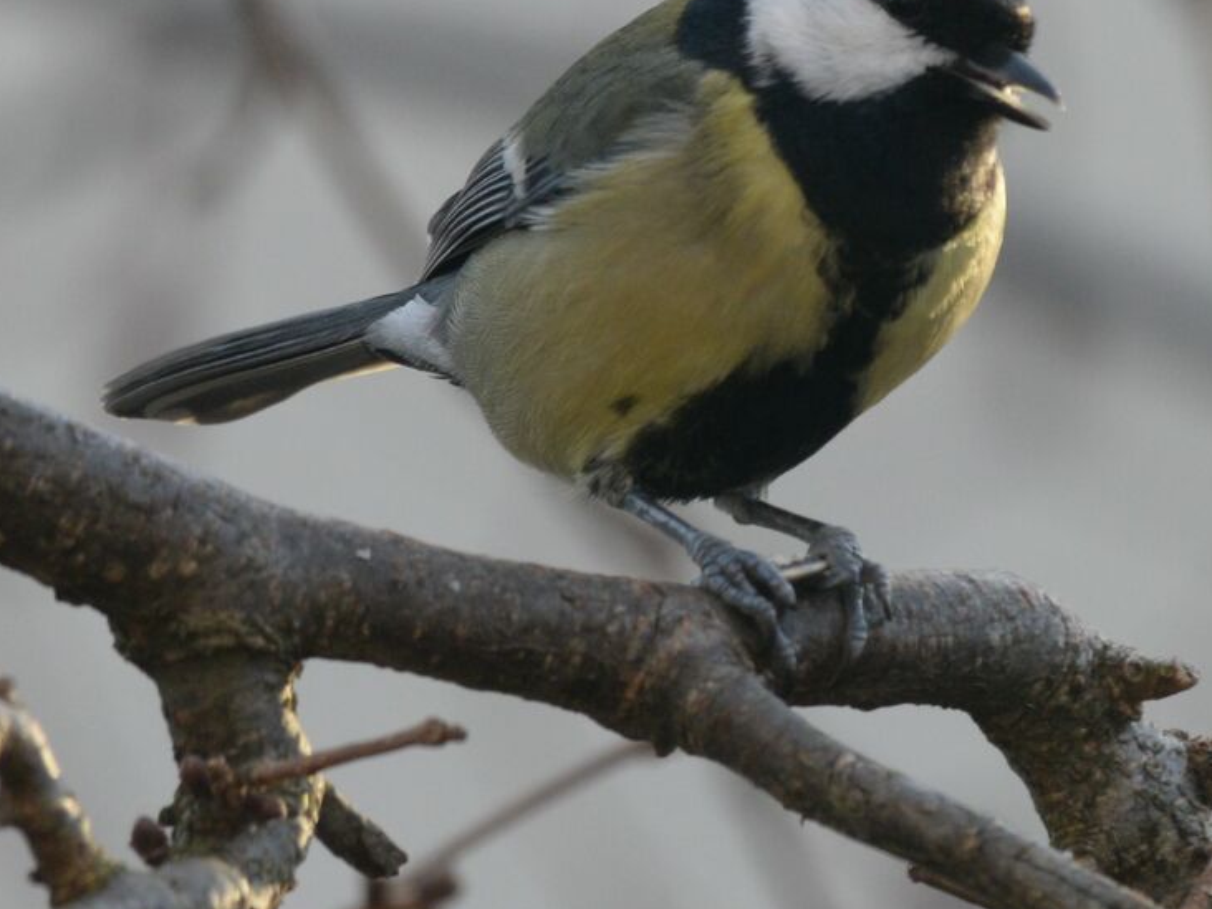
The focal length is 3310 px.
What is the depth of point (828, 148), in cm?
38.3
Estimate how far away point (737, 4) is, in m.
0.412
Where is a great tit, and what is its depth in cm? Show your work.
Location: (707, 245)
Edge pixels: (125, 414), (1034, 22)
Apparent size = sqrt((1034 - 125)^2 + (414 - 22)^2) = 990 px
True size: about 11.6 cm
Depth = focal length * true size / apparent size = 3310 * 11.6 / 990 = 38.8 cm
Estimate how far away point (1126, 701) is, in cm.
31.0
